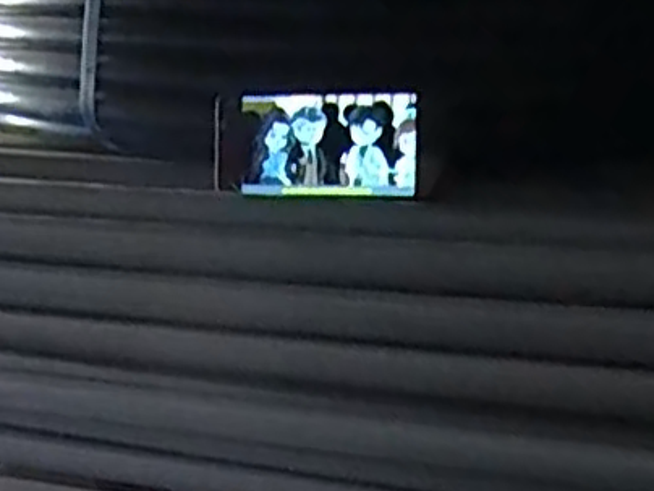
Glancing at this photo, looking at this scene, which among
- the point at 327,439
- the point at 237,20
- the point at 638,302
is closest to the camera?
the point at 638,302

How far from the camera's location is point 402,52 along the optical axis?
73.4 cm

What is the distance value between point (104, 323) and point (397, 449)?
0.23 metres

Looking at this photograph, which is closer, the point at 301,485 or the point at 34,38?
the point at 301,485

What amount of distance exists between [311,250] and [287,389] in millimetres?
101

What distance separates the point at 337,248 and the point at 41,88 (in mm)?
325

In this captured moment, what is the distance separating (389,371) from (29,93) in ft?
1.33

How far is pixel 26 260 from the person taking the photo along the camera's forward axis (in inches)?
26.16

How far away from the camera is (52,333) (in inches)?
26.47

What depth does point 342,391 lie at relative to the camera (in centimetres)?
62.5

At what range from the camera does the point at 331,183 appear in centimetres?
65.5

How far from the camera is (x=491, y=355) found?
0.60 metres

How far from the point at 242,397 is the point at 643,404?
0.27m

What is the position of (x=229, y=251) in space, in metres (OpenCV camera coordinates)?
(-0.066, 0.004, 0.616)

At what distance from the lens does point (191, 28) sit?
73.3 cm

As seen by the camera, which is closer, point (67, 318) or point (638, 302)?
point (638, 302)

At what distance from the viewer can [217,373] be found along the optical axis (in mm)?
641

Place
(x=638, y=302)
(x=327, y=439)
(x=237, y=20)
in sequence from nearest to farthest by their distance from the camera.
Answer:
(x=638, y=302) → (x=327, y=439) → (x=237, y=20)

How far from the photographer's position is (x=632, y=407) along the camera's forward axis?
58.2 centimetres

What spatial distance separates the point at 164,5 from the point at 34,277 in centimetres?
23.7

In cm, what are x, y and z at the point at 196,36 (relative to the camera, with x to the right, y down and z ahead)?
(-10.5, -16.8, 73.6)

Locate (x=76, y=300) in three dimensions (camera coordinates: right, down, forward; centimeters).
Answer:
(-18.0, 4.0, 65.9)
